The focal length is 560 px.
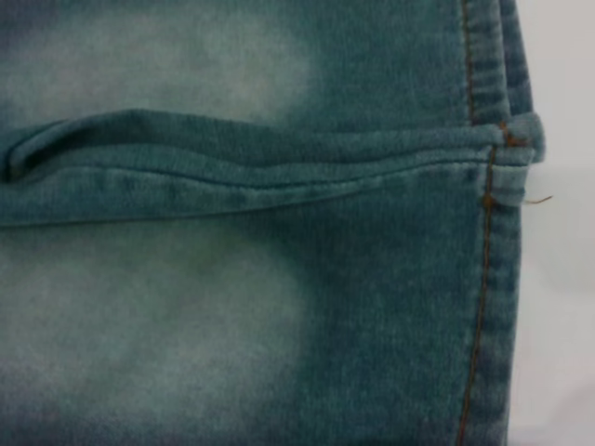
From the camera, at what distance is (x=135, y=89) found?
0.28 meters

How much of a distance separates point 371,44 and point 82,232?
160 mm

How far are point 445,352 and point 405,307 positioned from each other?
0.074 feet

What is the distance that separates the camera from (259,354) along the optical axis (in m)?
0.23

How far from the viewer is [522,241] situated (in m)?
0.23

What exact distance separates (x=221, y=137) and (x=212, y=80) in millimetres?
64

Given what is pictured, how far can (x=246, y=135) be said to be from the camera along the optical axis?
221 mm

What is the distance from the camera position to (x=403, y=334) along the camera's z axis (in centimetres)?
22.0

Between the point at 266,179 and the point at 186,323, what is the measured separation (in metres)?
0.07

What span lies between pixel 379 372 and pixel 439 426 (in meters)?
0.03

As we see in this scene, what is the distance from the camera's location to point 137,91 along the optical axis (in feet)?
0.92

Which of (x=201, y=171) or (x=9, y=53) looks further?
(x=9, y=53)

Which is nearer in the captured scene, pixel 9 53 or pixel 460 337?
pixel 460 337

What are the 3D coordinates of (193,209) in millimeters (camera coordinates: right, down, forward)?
(-42, -6, 217)

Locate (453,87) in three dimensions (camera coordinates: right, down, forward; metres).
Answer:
(0.066, -0.061, 0.252)

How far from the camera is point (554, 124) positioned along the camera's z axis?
0.794ft

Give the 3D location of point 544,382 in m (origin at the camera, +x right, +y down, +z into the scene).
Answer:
(0.088, 0.058, 0.209)

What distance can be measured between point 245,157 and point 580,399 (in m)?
0.15

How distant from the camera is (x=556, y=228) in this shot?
0.745 ft

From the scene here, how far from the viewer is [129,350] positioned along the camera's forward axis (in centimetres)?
23.5
